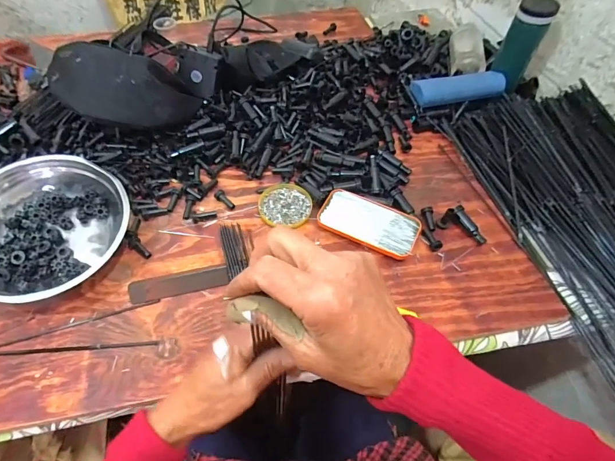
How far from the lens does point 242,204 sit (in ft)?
1.90

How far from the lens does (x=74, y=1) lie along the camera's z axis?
4.910 ft

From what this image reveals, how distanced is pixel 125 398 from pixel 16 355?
0.537 ft

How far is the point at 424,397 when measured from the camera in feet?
0.73

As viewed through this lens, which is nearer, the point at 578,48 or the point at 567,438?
the point at 567,438

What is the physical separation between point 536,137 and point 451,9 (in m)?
0.56

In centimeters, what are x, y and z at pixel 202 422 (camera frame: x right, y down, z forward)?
(-8.9, 16.0, 29.5)

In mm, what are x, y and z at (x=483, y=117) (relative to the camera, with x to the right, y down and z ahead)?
(320, -209, 693)

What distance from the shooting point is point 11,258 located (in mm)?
468

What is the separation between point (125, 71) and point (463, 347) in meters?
0.68

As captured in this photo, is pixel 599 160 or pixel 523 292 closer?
pixel 523 292

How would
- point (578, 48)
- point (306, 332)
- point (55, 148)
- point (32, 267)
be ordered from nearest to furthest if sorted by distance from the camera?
point (306, 332) < point (32, 267) < point (55, 148) < point (578, 48)

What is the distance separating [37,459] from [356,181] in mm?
986

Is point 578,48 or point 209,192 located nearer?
point 209,192

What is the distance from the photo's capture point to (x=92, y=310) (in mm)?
464

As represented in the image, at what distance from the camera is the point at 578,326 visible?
1.687 feet

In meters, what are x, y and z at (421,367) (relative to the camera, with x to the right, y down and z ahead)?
(0.068, 0.083, 0.225)

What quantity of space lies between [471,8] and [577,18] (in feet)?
1.04

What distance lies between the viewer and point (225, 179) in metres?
0.61

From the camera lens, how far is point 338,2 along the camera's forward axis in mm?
1759

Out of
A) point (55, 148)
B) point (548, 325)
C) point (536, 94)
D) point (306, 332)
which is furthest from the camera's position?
point (536, 94)

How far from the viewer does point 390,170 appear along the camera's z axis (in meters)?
0.62

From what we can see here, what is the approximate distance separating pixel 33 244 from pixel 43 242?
0.01 metres
